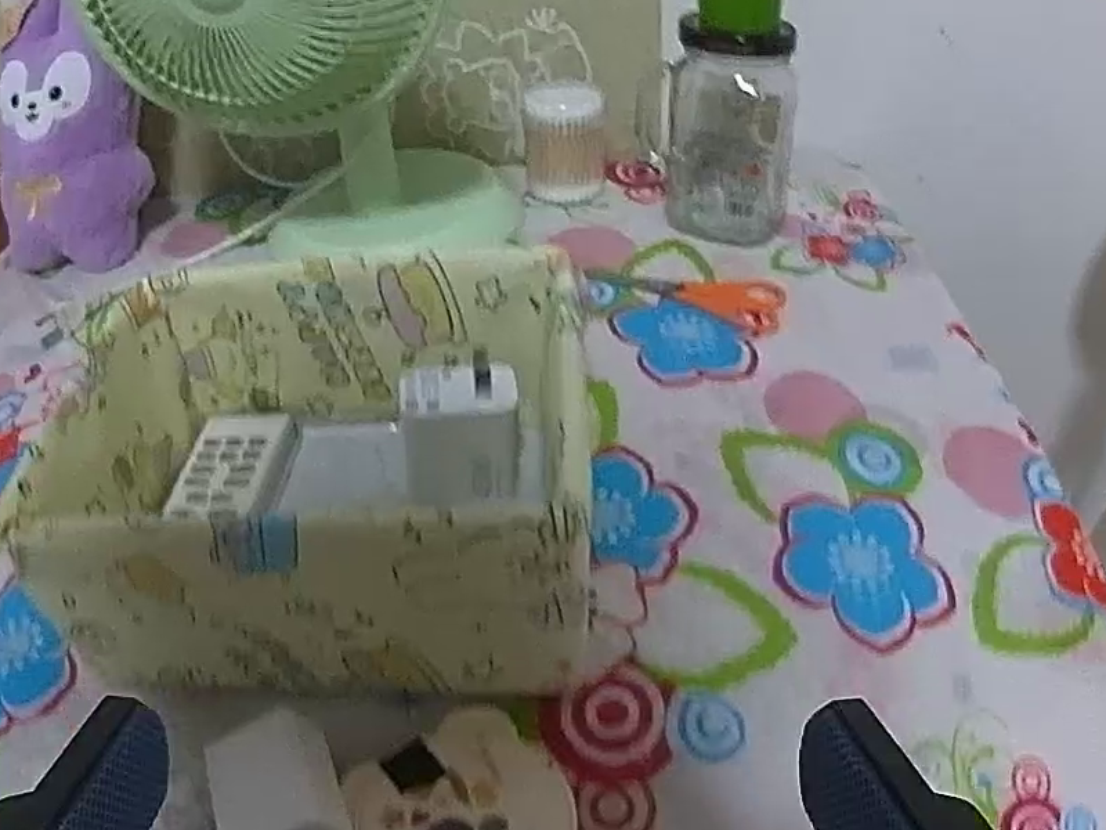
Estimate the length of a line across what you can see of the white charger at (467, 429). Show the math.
True size ≈ 4.7 cm
Endpoints: (402, 433), (519, 426)
Size in the image = √((519 − 402)² + (433 − 426)²) = 117 px
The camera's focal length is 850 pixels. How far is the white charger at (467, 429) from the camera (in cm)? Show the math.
Distance = focal length × true size / size in the image = 850 × 4.7 / 117 = 34.1 cm
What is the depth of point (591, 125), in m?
0.55
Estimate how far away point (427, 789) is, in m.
0.28
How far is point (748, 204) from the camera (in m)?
0.50
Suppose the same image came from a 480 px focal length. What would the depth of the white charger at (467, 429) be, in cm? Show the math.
Distance = focal length × true size / size in the image = 480 × 4.7 / 117 = 19.3 cm
